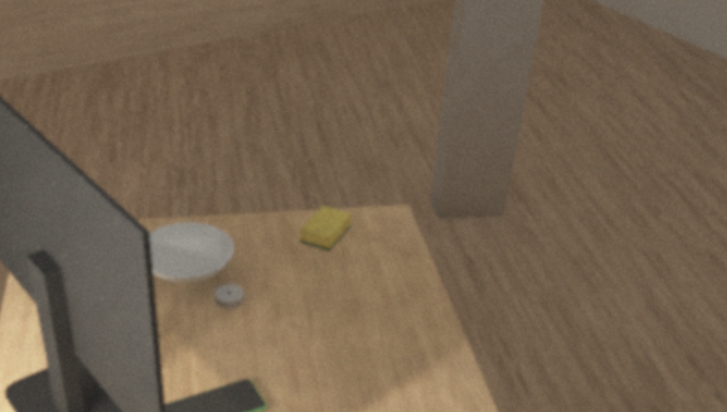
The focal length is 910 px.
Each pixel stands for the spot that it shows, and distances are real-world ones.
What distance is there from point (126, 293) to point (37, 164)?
0.225m

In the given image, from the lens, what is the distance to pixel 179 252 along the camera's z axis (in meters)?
1.651

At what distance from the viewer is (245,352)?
1.435 meters

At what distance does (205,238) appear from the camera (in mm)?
1668

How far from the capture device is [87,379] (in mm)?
1339

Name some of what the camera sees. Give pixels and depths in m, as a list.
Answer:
- bowl [190, 251]: 1.658 m
- sponge [324, 228]: 1.699 m
- phone [214, 407]: 1.313 m

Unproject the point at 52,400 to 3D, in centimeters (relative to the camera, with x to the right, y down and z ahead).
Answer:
(-46.5, 29.0, 129.6)

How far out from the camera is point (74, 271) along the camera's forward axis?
1.095m

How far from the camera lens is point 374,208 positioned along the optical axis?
183.0 cm

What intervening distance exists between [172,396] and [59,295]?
27.9cm

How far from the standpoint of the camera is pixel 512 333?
2.754m

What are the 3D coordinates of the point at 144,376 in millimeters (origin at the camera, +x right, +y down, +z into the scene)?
(-252, 196, 1012)

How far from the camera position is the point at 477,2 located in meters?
2.870
